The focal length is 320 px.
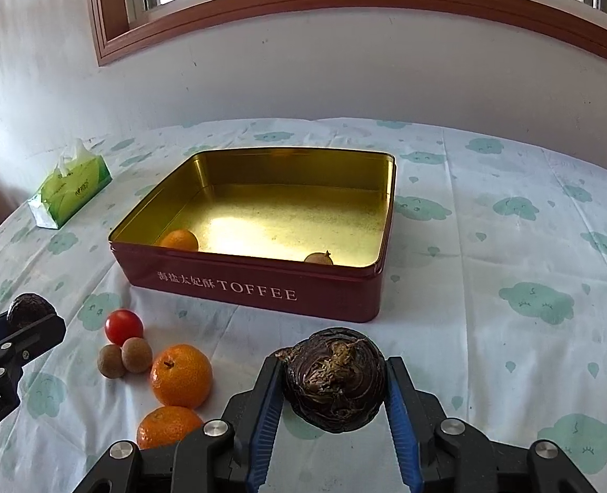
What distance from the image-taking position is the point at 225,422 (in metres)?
0.076

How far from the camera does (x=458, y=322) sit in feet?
0.687

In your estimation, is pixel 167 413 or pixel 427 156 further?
pixel 427 156

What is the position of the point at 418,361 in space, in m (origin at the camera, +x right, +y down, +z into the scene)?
(0.074, 0.073, 0.191)

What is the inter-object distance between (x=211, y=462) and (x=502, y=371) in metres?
0.192

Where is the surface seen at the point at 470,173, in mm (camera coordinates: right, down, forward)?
(215, -100, 377)

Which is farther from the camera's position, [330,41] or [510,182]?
[330,41]

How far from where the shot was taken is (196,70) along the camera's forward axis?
699 mm

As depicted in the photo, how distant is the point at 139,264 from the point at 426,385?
23.9 centimetres

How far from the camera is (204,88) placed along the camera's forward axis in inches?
28.55

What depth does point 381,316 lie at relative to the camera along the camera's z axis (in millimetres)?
223

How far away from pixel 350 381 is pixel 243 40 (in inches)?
29.63

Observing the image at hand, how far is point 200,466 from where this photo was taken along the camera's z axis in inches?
2.31

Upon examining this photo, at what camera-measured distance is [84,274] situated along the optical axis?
0.302m

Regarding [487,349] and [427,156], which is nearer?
[487,349]

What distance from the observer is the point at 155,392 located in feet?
0.556

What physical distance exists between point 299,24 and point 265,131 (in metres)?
0.272
